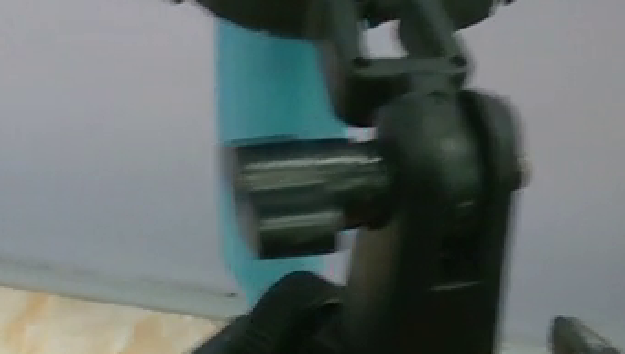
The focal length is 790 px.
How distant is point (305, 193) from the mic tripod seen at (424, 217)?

~16 millimetres

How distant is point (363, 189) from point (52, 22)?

~296 millimetres

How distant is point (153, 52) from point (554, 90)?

~177 millimetres

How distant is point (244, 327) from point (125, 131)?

~266 millimetres

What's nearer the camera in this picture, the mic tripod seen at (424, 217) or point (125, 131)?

the mic tripod seen at (424, 217)

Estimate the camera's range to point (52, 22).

~368 millimetres

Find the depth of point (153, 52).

~365 millimetres

